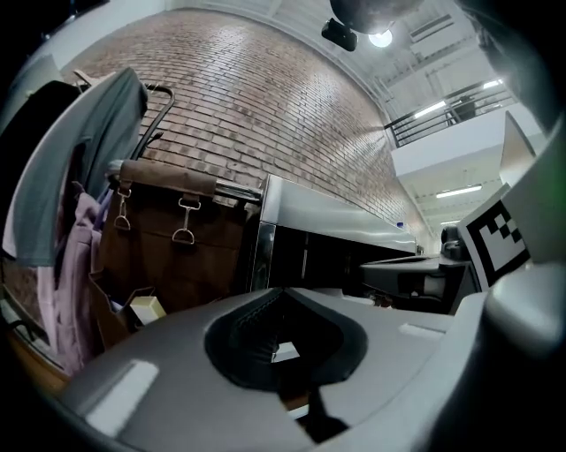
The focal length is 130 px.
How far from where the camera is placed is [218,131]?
609 millimetres

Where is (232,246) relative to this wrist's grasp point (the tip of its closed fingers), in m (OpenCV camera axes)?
(-0.091, -0.016, 0.099)

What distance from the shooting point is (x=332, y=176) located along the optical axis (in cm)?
100.5

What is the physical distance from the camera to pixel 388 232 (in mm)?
346

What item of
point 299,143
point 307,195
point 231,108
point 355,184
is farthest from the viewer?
point 355,184

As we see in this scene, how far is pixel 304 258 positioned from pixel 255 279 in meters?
0.549

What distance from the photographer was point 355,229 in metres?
0.276

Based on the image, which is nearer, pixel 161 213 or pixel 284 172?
pixel 161 213

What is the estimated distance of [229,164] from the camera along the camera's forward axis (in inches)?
24.72

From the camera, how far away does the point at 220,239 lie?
0.199 metres

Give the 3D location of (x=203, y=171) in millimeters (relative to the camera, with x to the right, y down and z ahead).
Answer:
(-380, -251, 563)

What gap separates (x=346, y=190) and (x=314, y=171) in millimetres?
374

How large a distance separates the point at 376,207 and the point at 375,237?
135.6cm

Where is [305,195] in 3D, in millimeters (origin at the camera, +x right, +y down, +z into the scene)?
(40, -50, 229)

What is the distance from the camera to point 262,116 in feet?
2.460

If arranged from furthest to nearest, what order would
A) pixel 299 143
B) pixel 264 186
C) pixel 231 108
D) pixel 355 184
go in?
pixel 355 184, pixel 299 143, pixel 231 108, pixel 264 186

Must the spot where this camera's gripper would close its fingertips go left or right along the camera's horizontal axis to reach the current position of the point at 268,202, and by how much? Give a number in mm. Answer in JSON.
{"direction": "left", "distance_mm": 30}

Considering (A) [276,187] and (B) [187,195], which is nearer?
(B) [187,195]

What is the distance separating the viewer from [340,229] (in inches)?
10.02

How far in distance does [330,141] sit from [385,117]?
356.0cm

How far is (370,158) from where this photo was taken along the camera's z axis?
1483 millimetres

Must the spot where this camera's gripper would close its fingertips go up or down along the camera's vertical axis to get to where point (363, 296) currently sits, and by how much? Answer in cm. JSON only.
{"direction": "down", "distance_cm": 23.1}

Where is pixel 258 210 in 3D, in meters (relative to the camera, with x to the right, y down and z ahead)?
(-0.037, -0.020, 0.203)

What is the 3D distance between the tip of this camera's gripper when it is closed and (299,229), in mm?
117

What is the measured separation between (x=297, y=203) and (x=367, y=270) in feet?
0.481

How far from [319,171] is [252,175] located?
523 millimetres

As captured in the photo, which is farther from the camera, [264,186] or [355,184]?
[355,184]
